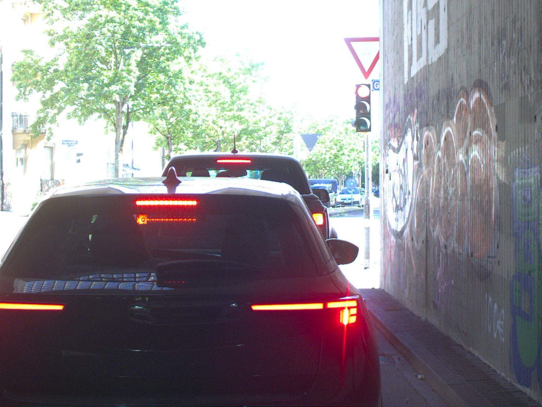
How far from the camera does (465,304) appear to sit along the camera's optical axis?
10.3 m

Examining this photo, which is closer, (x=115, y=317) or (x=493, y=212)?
(x=115, y=317)

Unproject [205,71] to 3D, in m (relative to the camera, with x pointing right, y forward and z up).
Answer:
(-3.83, 67.39, 7.59)

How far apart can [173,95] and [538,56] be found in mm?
53532

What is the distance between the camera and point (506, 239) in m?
8.59

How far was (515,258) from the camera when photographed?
27.2 ft

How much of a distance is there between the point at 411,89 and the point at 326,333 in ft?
31.5

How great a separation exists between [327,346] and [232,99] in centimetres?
6485

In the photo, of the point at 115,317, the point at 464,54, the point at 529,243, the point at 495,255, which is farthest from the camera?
the point at 464,54

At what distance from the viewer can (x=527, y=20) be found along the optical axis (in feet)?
25.9

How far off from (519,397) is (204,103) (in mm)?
51524

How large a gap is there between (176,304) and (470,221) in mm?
6021

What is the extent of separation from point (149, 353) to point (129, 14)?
4981 centimetres

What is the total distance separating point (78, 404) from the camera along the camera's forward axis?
4320 millimetres

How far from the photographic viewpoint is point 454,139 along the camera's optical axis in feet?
35.6

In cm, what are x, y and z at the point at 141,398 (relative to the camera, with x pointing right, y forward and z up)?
(-48, 428, -71)

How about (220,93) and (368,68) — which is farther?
(220,93)

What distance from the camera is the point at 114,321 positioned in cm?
434

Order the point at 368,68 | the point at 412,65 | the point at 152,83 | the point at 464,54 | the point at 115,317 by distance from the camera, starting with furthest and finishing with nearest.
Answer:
the point at 152,83
the point at 368,68
the point at 412,65
the point at 464,54
the point at 115,317

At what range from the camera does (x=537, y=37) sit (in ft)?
25.1

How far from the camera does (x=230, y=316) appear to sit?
427 cm

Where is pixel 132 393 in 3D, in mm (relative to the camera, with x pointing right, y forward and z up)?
(-509, 4262, -692)

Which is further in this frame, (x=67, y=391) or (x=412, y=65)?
(x=412, y=65)
